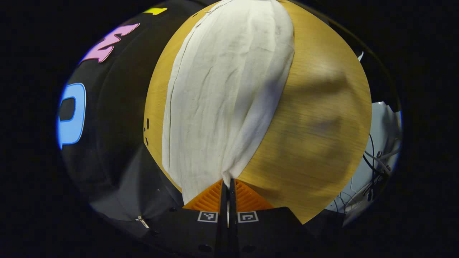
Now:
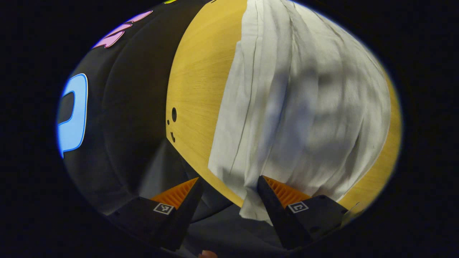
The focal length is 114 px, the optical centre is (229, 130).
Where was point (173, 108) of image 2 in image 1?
[147, 119]
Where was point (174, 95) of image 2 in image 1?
[149, 108]
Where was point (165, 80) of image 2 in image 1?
[144, 97]
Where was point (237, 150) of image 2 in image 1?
[165, 142]
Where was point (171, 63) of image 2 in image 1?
[149, 83]
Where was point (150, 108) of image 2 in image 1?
[133, 118]
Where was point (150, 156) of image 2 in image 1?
[131, 154]
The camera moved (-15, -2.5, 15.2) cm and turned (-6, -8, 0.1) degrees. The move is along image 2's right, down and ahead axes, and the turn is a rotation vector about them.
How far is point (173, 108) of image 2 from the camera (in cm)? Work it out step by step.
In image 1: (147, 119)
Lens distortion: too large to triangulate
Depth ≈ 37.6 cm
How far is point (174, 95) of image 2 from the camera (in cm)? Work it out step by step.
In image 1: (149, 108)
Lens distortion: too large to triangulate
Depth ≈ 36.5 cm
